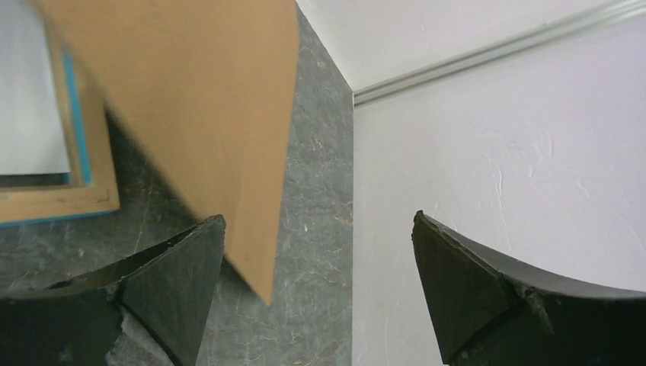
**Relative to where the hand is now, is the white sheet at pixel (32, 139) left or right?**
left

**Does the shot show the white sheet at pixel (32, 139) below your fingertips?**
no

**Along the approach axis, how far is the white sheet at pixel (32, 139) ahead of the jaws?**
about 2.2 inches

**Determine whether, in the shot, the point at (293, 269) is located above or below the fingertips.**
below

